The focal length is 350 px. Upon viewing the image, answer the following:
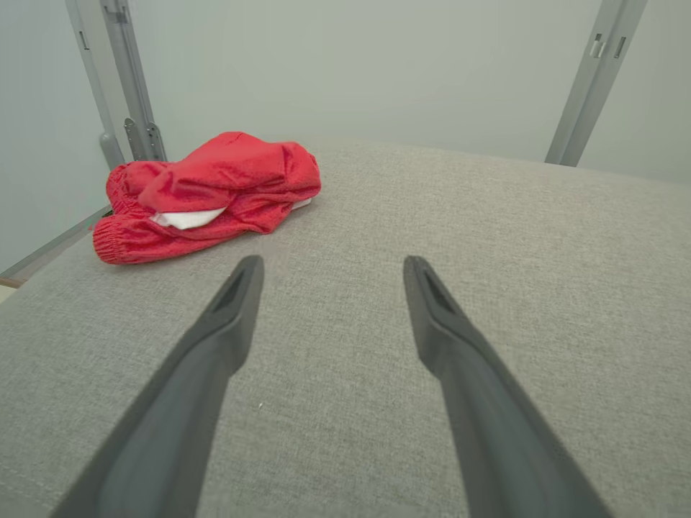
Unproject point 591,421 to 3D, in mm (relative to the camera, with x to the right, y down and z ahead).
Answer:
(127, 84, 188)

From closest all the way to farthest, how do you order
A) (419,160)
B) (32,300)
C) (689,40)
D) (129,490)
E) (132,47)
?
(129,490), (32,300), (419,160), (689,40), (132,47)

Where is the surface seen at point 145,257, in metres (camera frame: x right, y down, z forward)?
(-0.147, -0.001, 0.246)

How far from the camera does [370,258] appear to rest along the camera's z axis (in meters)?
0.269

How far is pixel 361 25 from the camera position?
2.179 ft

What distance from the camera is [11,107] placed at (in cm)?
55.2

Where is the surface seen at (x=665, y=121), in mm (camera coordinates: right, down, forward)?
(598, -258, 661)

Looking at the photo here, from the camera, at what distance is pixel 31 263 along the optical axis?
655mm

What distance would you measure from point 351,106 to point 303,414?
709mm

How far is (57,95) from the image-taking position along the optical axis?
62.7 centimetres

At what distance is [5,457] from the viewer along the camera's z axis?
0.559ft

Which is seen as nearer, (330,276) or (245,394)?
(245,394)

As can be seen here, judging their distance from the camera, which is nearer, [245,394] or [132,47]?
[245,394]

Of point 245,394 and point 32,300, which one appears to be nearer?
point 245,394

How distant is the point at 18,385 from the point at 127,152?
0.818 meters

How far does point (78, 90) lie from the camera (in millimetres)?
667

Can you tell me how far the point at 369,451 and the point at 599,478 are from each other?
10.8cm

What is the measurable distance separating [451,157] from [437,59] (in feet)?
1.116

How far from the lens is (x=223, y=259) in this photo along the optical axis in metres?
0.264

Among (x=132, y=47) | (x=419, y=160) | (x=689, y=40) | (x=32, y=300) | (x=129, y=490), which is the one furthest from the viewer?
(x=132, y=47)

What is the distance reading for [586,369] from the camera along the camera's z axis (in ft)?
0.683

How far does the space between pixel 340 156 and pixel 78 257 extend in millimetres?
294

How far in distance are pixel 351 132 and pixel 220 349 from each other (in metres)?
0.779
